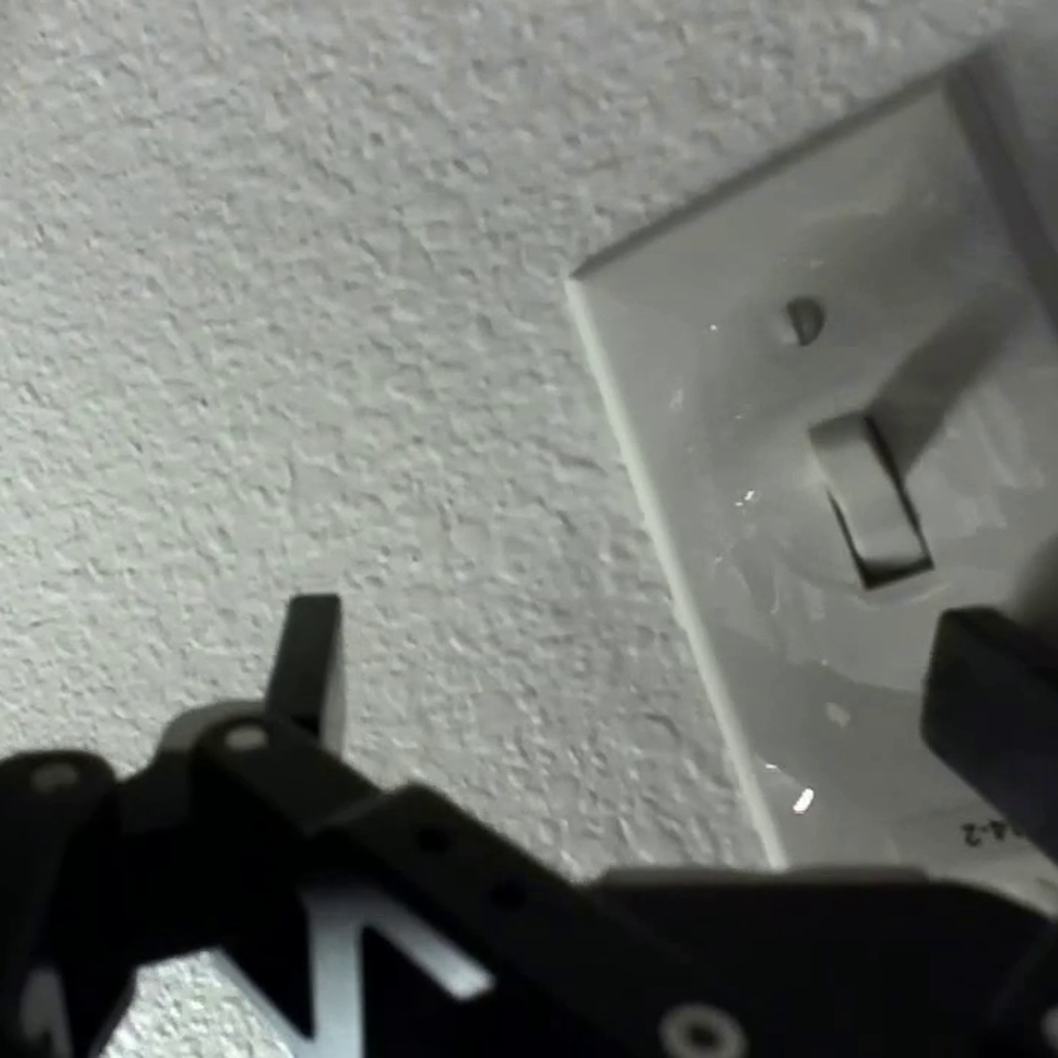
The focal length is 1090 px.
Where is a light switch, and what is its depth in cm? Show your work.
Pixel: (869, 495)
Edges: (835, 417), (901, 579)
Span in the image = √((901 - 835)² + (579 - 417)²) = 175 px
True span ≈ 2.6 cm
Depth = focal length · true span / span in the image = 1090 · 2.6 / 175 = 16.2 cm
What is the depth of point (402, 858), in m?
0.09
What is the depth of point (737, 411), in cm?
17.8
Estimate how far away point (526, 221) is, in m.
0.20
